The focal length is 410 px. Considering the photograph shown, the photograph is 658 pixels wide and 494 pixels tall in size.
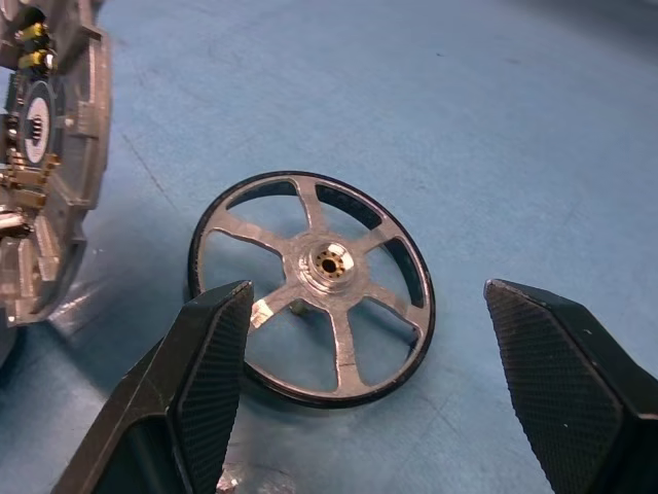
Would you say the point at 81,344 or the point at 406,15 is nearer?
the point at 81,344

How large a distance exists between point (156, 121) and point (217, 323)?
16.7cm

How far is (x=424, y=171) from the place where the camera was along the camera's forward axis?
21.3cm

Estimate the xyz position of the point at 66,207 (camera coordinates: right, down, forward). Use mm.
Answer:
(-54, -9, 85)

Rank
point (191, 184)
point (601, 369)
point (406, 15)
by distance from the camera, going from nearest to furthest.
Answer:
point (601, 369), point (191, 184), point (406, 15)

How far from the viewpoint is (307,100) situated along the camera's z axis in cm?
23.6

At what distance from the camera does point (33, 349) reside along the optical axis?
0.136 m

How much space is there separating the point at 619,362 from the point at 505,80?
26.5cm

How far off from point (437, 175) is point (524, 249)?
0.186ft

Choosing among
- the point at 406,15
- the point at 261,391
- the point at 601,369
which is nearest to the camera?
the point at 601,369

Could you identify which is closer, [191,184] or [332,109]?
[191,184]

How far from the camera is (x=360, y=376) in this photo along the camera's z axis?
14.4 centimetres

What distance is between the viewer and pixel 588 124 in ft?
0.862

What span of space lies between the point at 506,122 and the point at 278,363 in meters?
0.205

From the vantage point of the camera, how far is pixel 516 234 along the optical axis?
195 mm

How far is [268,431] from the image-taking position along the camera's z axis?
13.0 centimetres

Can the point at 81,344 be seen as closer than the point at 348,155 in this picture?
Yes

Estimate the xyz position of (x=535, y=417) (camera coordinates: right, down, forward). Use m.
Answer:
(0.042, 0.034, 0.081)

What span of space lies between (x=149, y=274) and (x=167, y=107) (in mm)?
105

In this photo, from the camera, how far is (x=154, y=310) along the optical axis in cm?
14.8

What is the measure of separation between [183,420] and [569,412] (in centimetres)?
6.4

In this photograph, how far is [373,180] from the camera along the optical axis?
0.669 feet

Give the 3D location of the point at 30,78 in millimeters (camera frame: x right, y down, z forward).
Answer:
(-81, -47, 111)
